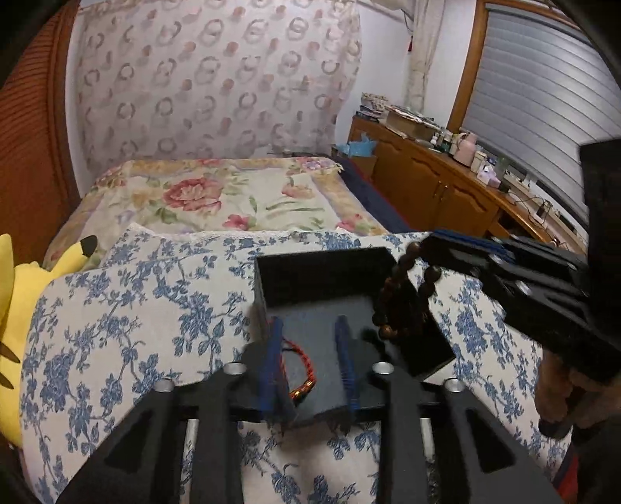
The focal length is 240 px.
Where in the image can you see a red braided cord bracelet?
(301, 366)

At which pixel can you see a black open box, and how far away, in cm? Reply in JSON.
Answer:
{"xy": [322, 271], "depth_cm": 22.0}

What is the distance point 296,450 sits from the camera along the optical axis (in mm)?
134

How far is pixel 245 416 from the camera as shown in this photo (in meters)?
0.064

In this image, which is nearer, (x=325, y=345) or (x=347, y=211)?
(x=325, y=345)

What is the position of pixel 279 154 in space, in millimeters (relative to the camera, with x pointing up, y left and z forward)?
(953, 267, 1919)

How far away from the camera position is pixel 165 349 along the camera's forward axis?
0.169m

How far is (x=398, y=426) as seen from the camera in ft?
0.168

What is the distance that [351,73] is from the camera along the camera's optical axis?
1.538 m

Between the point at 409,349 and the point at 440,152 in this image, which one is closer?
the point at 409,349

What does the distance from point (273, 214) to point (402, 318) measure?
71.6cm

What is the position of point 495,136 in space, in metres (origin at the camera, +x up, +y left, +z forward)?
(0.920, -1.337, 1.141)

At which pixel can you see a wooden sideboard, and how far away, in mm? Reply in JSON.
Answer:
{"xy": [446, 194], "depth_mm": 1237}

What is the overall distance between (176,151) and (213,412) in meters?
2.027

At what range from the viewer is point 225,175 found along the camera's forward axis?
101.2 cm

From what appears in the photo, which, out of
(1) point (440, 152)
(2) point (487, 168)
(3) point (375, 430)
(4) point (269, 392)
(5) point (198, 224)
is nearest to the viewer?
(4) point (269, 392)

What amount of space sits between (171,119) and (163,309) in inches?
72.50

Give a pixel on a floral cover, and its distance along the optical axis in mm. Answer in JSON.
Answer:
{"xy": [233, 198], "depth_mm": 884}

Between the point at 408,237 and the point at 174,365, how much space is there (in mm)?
357

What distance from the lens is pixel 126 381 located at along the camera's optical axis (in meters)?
0.136

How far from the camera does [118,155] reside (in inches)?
50.67
